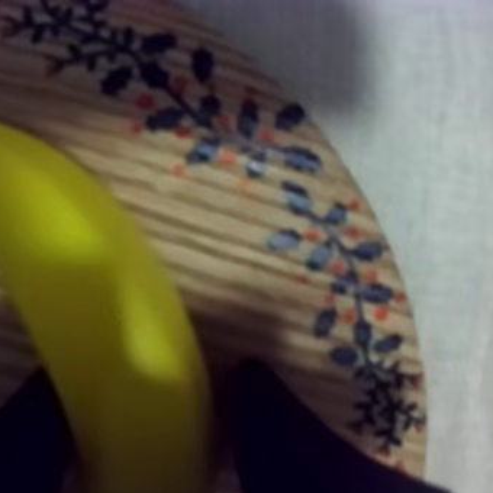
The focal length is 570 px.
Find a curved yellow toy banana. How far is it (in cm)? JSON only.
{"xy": [81, 271], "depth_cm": 10.7}
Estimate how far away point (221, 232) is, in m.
0.124
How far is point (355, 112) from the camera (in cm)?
13.3
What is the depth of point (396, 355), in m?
0.133
